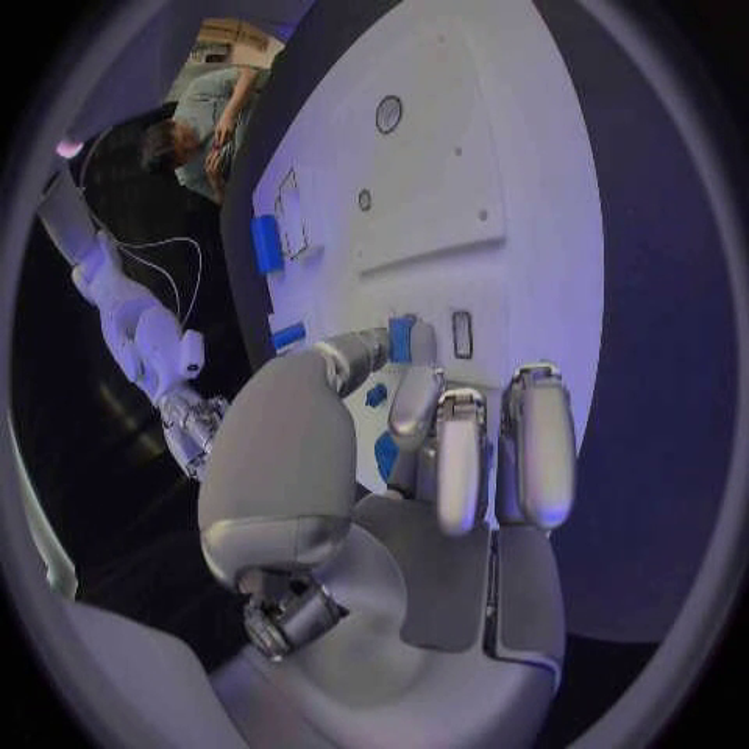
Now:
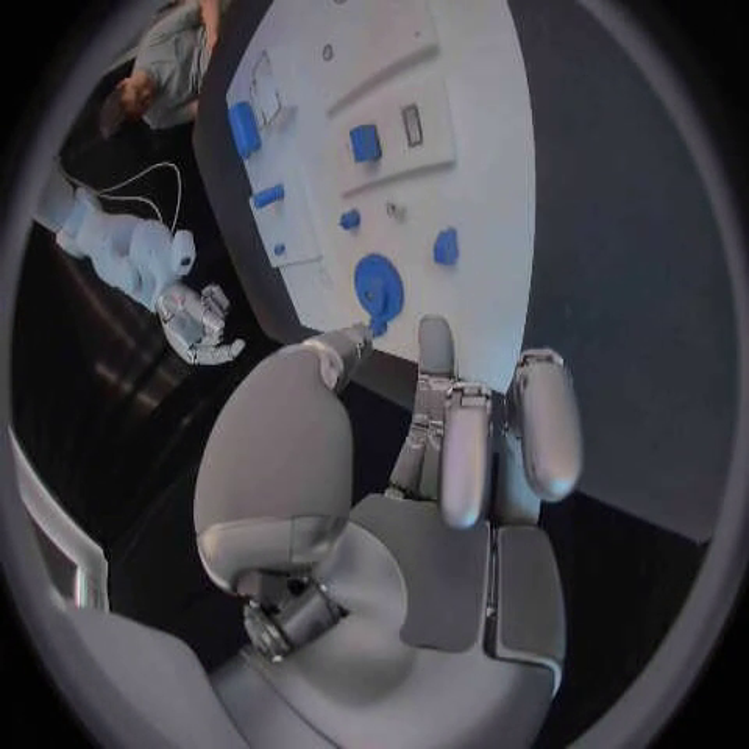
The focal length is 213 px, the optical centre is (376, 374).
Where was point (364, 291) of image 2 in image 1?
[386, 470]
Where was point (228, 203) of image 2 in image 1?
[248, 304]
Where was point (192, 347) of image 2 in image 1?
[193, 462]
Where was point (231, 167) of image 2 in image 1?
[253, 273]
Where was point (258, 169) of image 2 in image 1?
[279, 293]
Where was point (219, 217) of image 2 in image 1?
[238, 310]
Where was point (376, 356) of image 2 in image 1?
hidden
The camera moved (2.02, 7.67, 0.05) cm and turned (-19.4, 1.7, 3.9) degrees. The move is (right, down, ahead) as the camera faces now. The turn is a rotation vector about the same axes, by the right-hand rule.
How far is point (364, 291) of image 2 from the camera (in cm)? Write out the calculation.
Match in image 1: (386, 470)
Lens distortion: too large to triangulate
Depth by eye ≈ 22.5 cm
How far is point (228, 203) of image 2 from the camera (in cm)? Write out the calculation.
Match in image 1: (248, 304)
Lens distortion: too large to triangulate
Depth by eye ≈ 38.1 cm
